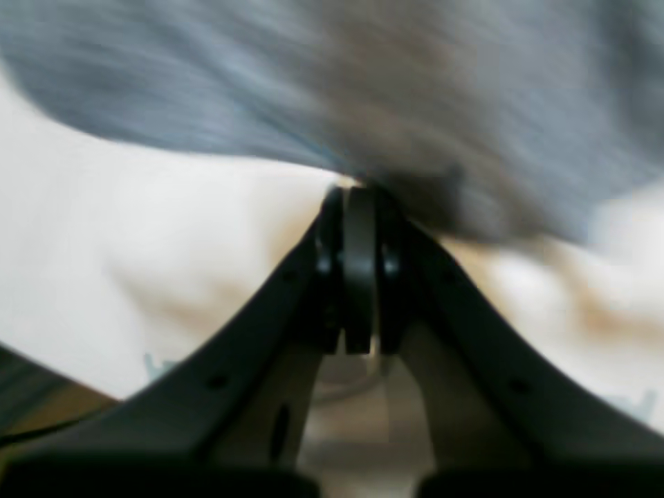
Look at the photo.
Of the two, the surface at (98, 372) and the surface at (217, 88), which is closest to the camera?
the surface at (217, 88)
Distance of the t-shirt seen at (407, 83) from the lens? In cm, please.
around 10.2 cm
How far off is the surface at (597, 104) from whoever took this picture? In cm, please.
around 9.2 cm
Camera-to-surface at (19, 107) range? In cm, please.
around 13.3 cm
Need the camera-distance difference: the surface at (74, 297) minus the surface at (263, 357). In cm, please.
around 9.2 cm
I want to know how far the surface at (415, 45) is from the camera. In cm, please.
around 9.9 cm
